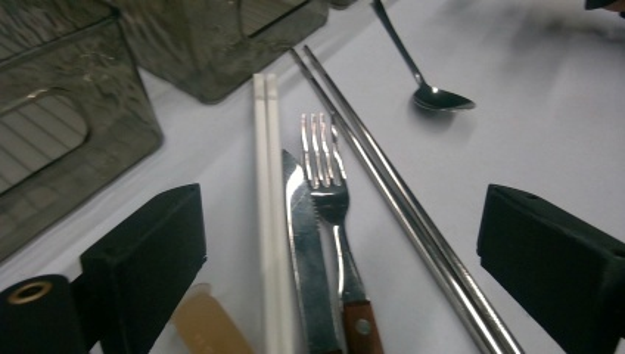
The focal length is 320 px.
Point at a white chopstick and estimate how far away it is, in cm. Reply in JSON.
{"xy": [279, 301], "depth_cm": 14.3}
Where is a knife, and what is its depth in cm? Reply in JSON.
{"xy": [316, 311], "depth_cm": 13.6}
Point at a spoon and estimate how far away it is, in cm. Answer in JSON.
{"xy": [432, 99], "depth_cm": 22.3}
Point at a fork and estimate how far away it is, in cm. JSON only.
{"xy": [326, 177], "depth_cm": 18.3}
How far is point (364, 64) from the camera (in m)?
0.255
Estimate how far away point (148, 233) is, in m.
0.067
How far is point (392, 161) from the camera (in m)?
0.198
